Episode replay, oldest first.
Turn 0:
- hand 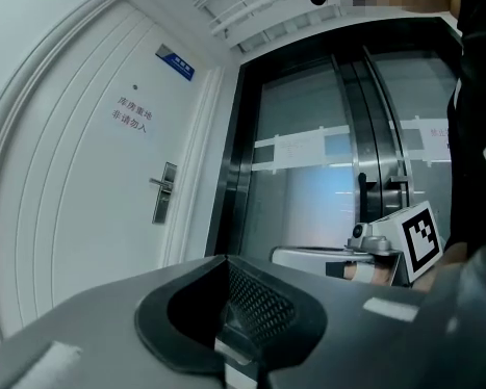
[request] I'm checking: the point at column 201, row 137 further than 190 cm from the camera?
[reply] No
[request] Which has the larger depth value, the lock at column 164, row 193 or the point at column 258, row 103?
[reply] The point at column 258, row 103
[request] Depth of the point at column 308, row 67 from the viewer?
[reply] 108.8 cm
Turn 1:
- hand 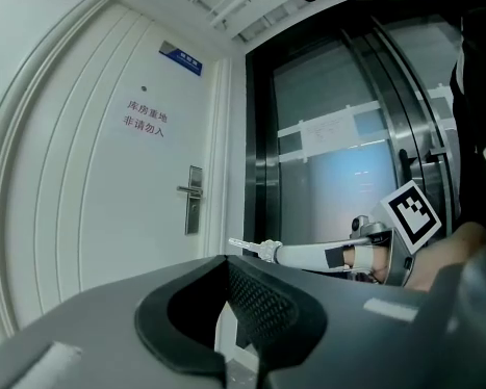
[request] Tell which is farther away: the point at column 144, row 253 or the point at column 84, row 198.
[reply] The point at column 144, row 253
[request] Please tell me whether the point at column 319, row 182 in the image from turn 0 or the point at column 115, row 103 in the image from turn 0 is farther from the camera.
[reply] The point at column 319, row 182 in the image from turn 0
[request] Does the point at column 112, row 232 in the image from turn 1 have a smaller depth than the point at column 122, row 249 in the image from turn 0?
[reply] Yes
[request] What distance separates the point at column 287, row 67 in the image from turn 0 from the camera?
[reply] 121.6 cm
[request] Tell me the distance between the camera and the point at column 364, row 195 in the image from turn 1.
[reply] 70.2 cm
